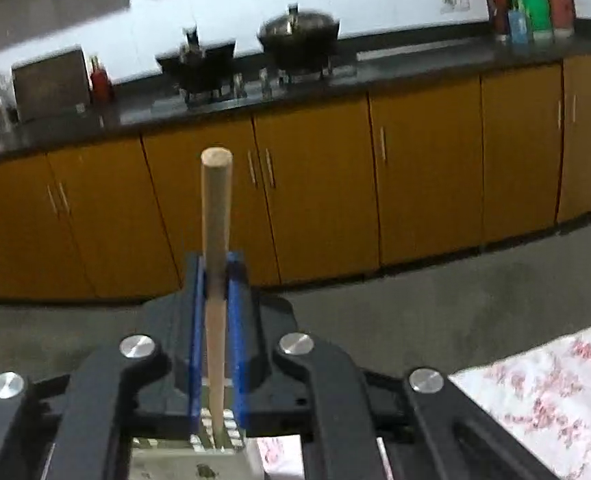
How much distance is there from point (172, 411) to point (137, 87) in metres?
1.891

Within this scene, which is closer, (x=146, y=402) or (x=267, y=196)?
(x=146, y=402)

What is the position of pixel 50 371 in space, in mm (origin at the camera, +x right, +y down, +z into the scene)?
(-855, 524, 1303)

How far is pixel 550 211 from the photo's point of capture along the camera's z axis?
4.945 feet

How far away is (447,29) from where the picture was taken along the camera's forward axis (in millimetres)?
1641

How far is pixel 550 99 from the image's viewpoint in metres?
1.281

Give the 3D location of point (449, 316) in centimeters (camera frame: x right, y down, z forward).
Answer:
(52.8, 27.1, 135.7)

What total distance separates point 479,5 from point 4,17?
2.327 m

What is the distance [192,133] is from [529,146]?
1.209 metres

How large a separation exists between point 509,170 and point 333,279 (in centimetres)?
78.5

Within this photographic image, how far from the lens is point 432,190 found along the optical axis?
4.675 feet

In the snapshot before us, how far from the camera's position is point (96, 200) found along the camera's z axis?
1.371 m

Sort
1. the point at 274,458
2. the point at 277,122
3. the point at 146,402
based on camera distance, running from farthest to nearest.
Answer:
the point at 277,122 > the point at 274,458 > the point at 146,402

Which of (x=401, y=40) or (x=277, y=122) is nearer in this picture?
(x=277, y=122)

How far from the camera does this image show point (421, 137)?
132.6 cm

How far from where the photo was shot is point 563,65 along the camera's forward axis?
4.005 ft

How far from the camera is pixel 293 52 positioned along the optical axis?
1380 mm

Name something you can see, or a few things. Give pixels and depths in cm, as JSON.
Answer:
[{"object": "pale green utensil holder", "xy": [200, 478], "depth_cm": 25.5}]
